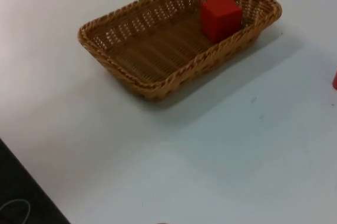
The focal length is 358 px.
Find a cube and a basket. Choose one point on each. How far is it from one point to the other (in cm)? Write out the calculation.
Cube: at (221, 19), depth ≈ 56.9 cm
Basket: at (154, 53), depth ≈ 59.8 cm
Offset across the image ≈ 11.7 cm
Depth offset = 59.8 − 56.9 = 2.9 cm
Total distance = √(offset across the image² + depth offset²) = √(11.7² + 2.9²) = 12.1 cm
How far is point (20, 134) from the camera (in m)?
0.52
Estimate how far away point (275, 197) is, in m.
0.44
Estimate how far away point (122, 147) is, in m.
0.50
